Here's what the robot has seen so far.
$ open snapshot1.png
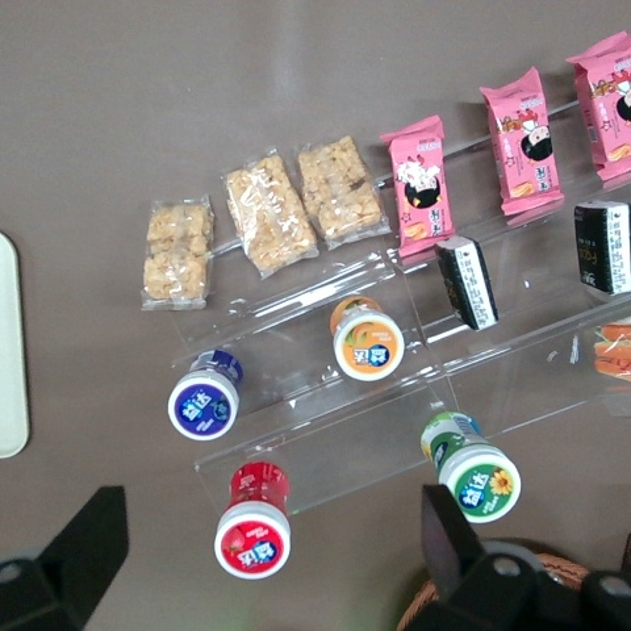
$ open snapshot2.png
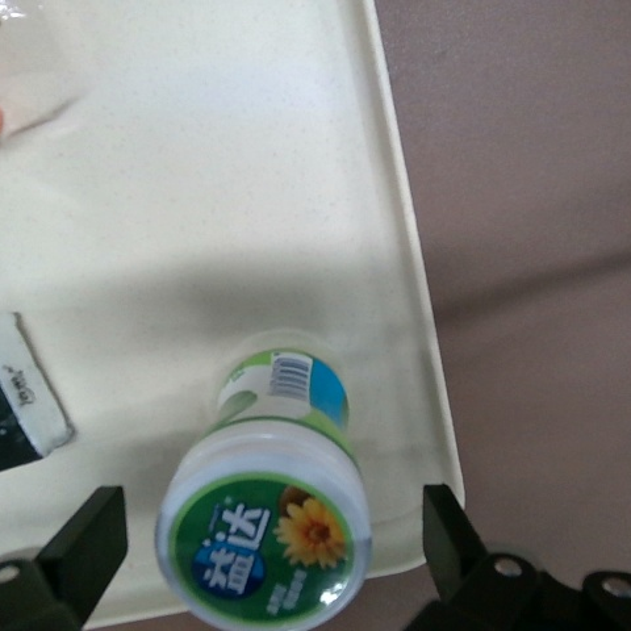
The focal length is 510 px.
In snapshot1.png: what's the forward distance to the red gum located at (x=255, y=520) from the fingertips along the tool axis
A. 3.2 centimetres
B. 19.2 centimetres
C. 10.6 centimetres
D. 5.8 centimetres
B.
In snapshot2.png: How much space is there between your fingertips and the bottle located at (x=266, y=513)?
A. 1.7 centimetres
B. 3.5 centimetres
B.
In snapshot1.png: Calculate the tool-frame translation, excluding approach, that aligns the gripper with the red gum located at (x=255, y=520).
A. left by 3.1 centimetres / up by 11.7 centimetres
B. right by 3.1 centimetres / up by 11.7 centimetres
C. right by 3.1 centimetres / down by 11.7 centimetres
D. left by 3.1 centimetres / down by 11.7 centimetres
D.
